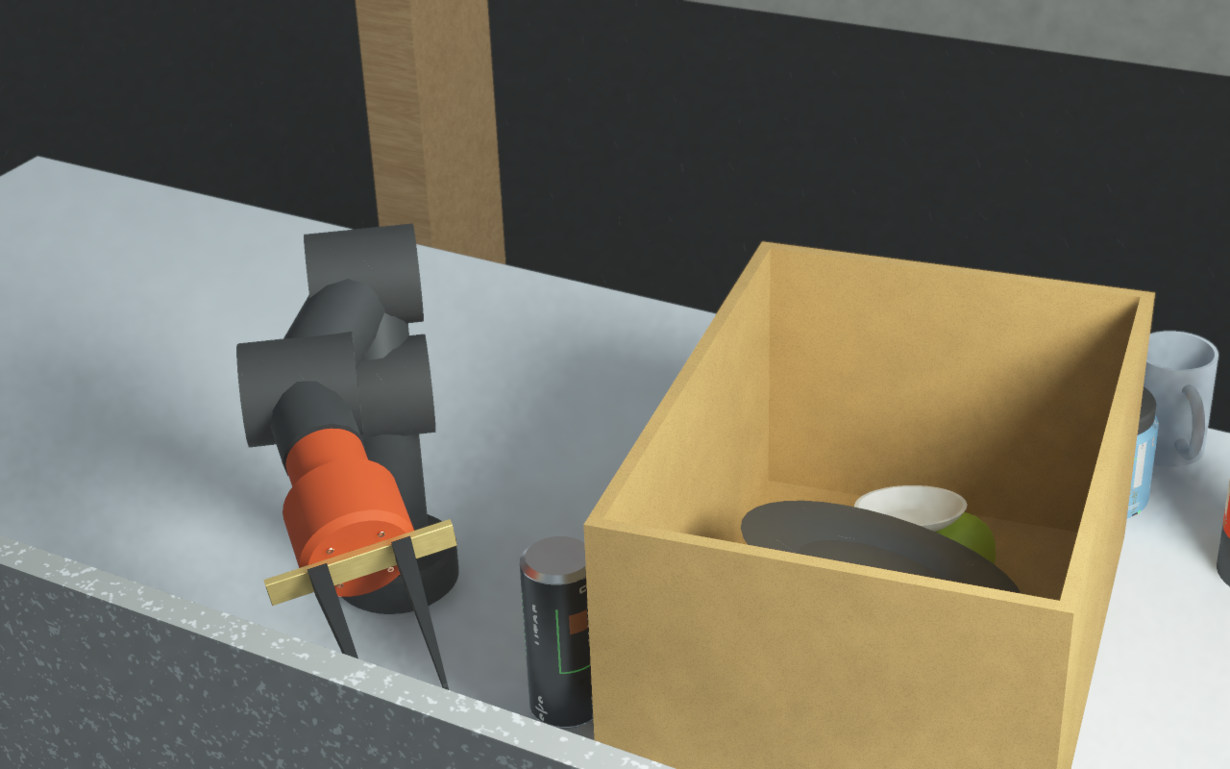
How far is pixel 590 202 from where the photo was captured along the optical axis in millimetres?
4047

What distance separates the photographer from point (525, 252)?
3865 mm

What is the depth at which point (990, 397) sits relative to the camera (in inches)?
60.08

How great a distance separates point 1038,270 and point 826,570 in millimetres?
2669

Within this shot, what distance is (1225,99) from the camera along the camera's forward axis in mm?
4391

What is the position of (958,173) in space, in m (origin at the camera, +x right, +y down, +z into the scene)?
(0.719, -0.441, 4.108)

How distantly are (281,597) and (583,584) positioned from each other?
20.4 centimetres

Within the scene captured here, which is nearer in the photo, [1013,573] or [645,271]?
[1013,573]

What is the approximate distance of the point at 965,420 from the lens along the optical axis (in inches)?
60.79

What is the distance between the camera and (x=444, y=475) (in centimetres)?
166.6

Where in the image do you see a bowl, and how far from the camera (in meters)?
[916,505], 1.498 meters

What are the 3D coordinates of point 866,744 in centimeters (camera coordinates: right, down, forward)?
(15.7, 22.5, 122.8)

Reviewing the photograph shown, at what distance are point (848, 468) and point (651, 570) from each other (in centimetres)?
42.6

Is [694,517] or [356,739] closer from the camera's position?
[356,739]

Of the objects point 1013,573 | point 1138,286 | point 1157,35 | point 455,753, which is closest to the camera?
point 455,753

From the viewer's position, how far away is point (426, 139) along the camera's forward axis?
10.721ft

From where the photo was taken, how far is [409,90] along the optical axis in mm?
3220

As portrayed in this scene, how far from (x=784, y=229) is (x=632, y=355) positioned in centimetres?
212.9
